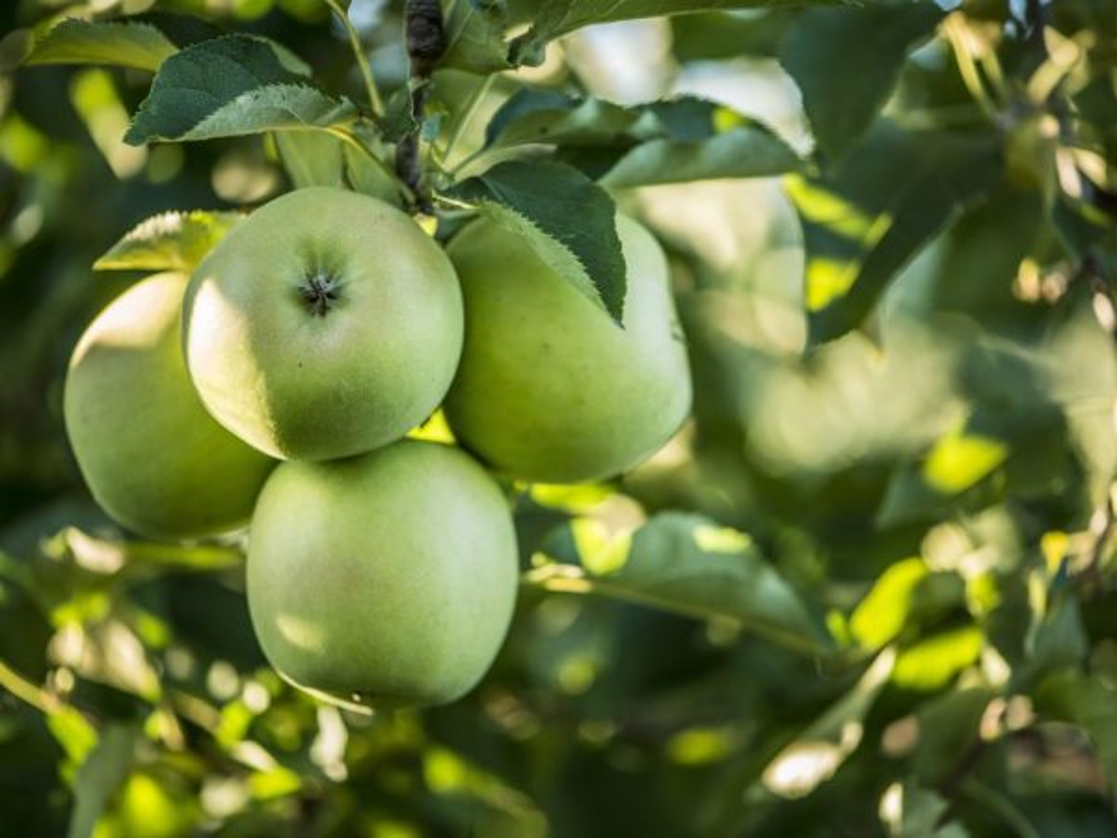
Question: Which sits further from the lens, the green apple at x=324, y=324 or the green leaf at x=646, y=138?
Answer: the green leaf

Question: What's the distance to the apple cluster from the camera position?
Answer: 586 mm

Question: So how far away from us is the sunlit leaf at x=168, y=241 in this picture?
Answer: 652 mm

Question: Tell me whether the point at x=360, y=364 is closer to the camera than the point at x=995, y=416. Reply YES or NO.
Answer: YES

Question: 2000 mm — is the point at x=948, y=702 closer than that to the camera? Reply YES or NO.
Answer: YES

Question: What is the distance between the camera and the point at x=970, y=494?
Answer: 842 mm

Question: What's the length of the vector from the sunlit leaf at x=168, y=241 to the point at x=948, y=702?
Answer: 297 mm

